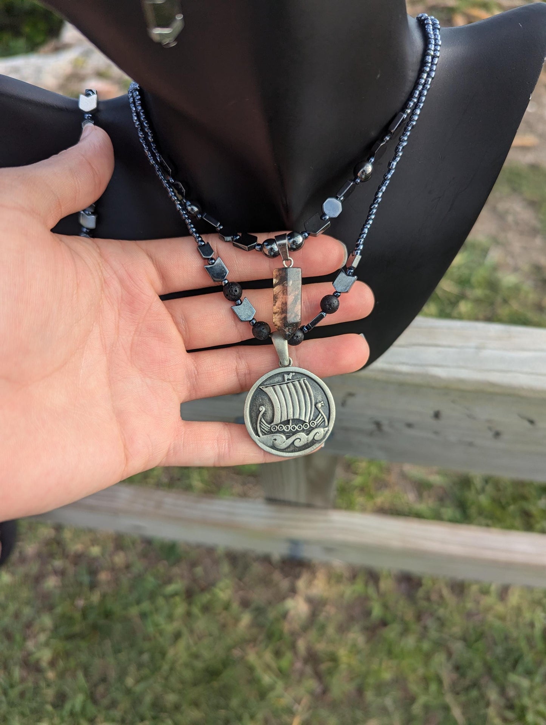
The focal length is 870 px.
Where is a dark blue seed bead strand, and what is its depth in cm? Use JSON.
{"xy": [378, 150], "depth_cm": 28.1}
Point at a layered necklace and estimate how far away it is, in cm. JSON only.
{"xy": [291, 387], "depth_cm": 30.8}
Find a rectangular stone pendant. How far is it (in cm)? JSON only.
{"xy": [287, 300], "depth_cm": 29.6}
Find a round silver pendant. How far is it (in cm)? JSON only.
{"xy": [289, 412], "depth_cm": 30.7}
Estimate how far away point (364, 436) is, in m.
0.354
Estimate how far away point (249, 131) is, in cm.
25.6
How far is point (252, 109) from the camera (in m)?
0.249
